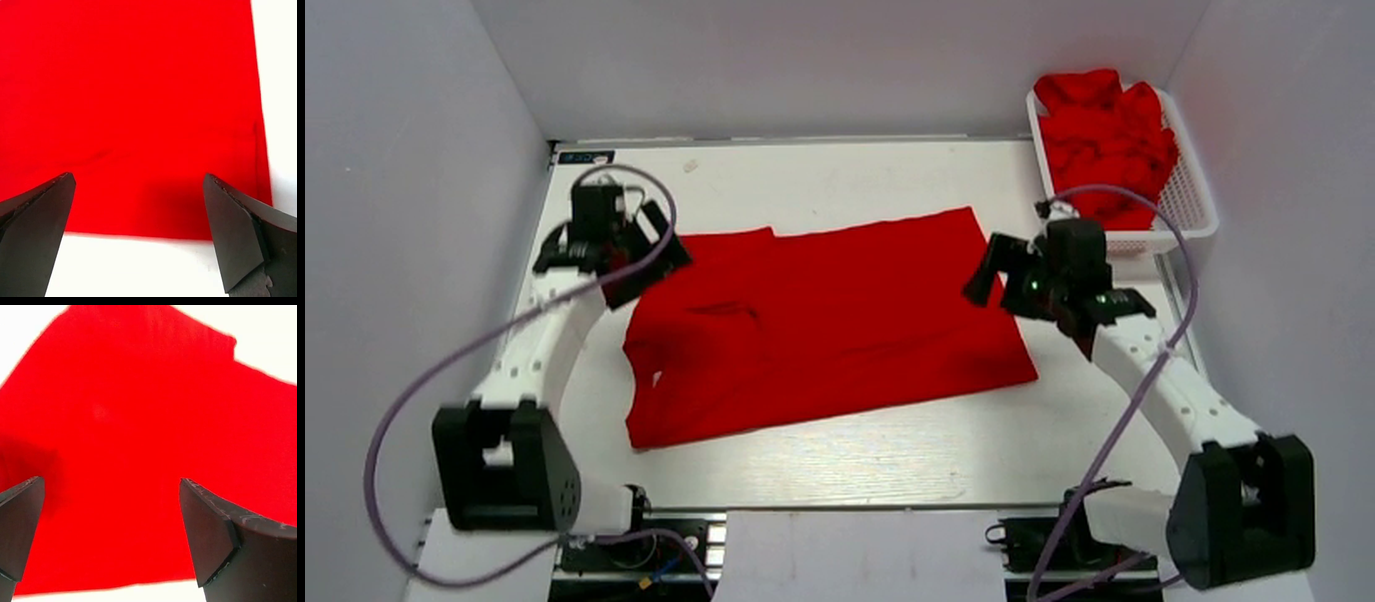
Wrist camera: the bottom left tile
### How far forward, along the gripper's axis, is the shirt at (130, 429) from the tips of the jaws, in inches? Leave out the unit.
4.4

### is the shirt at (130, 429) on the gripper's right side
yes

